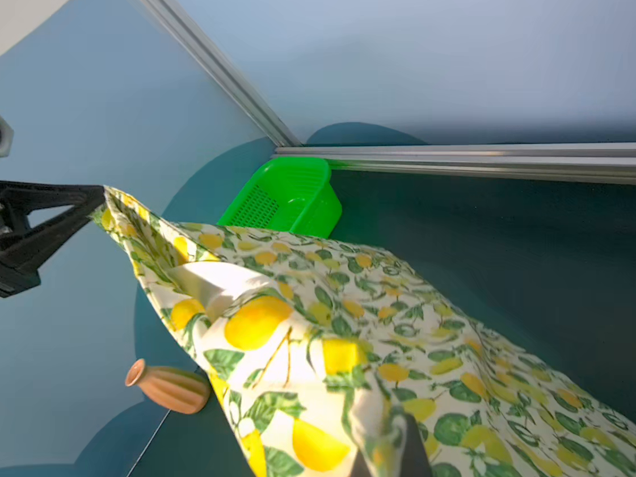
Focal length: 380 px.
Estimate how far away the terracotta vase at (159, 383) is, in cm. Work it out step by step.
True size ≈ 12.9 cm
Edges: (128, 374), (207, 399)
Size in pixels = √((207 - 128)² + (399 - 374)²) = 83 px
Distance = focal length · true size / size in pixels = 380 · 12.9 / 83 = 59.1 cm
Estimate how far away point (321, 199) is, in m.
0.681
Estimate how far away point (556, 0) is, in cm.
33.7
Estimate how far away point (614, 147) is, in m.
0.407
